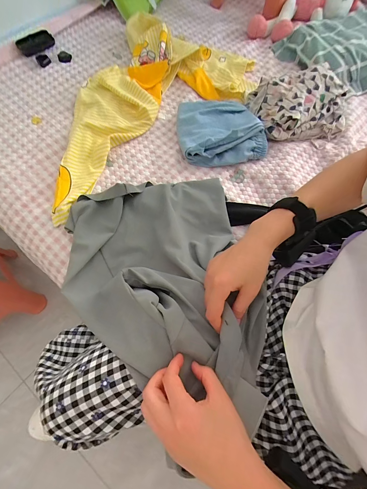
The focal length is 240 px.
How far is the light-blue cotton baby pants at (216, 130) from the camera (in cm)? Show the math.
Edge pixels: (177, 134), (265, 134)
Real size ~ 24.2 cm
Apparent size = 265 - 177 = 88 px
Distance = focal length * real size / apparent size = 240 * 24.2 / 88 = 66.0 cm
